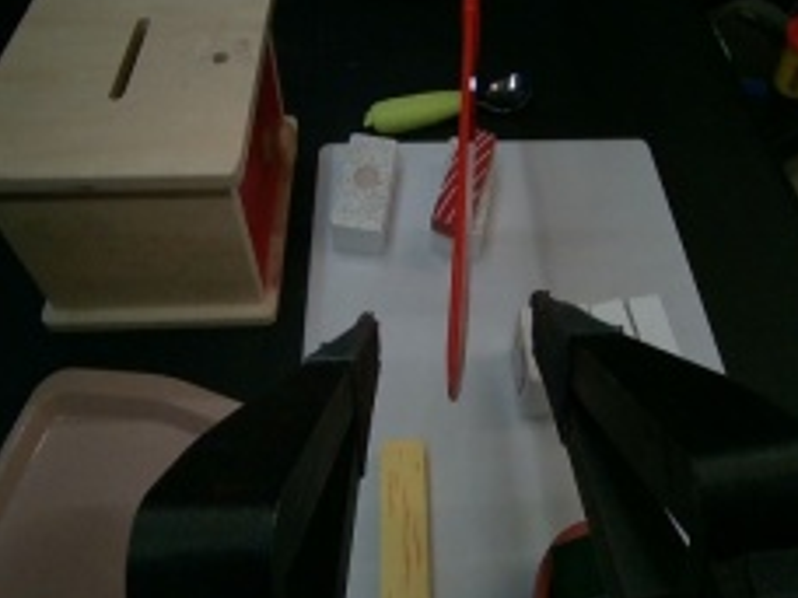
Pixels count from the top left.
Input: If the fingers spread to 1.6 cm, is the smaller white block at pixel (365,190) narrow enough for them? Format: JSON
Output: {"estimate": false}
Input: Imagine someone sliding the smaller white block at pixel (365,190) over to the wooden box at pixel (148,141). Right or left, in the image? Format: JSON
Output: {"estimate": "left"}
